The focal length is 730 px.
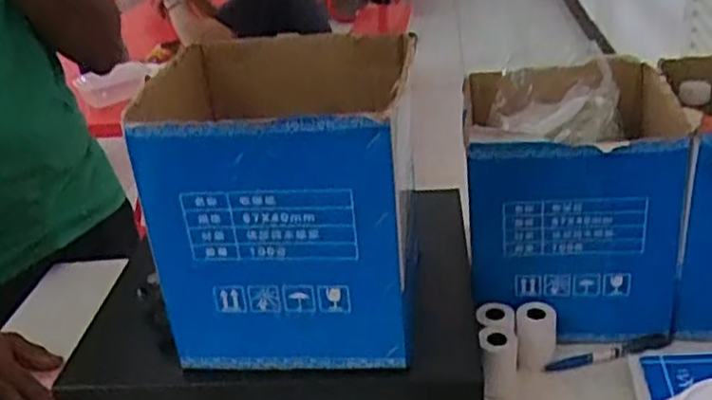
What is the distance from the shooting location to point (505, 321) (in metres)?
0.699

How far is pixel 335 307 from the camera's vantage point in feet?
1.893

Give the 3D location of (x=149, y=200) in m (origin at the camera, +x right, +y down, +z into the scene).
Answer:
(-0.154, 0.000, 0.543)

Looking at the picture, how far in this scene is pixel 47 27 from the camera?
958 mm

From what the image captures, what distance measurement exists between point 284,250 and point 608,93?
1.228ft

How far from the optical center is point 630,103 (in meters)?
0.708

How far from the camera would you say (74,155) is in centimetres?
97.0

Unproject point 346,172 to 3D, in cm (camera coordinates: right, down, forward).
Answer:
(-0.6, -1.9, 50.7)

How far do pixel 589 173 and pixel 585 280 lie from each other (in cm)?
12.4

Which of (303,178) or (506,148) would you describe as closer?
(303,178)

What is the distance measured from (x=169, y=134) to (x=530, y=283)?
0.389 m

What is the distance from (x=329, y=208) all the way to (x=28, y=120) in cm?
52.7

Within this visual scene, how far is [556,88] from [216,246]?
37.7 cm

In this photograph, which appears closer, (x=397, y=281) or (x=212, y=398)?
(x=397, y=281)

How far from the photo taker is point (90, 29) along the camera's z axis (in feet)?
3.208

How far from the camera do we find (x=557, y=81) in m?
0.732

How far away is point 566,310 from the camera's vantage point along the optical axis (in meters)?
0.722

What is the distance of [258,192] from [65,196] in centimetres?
49.2

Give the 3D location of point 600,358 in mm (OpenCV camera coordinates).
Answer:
(238, 155, 709)

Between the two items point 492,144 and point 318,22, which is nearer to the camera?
point 492,144

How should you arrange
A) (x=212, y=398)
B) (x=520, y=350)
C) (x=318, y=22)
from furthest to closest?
1. (x=318, y=22)
2. (x=520, y=350)
3. (x=212, y=398)

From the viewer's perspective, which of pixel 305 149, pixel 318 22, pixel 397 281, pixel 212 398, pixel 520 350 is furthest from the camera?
pixel 318 22

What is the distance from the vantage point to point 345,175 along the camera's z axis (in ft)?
1.672
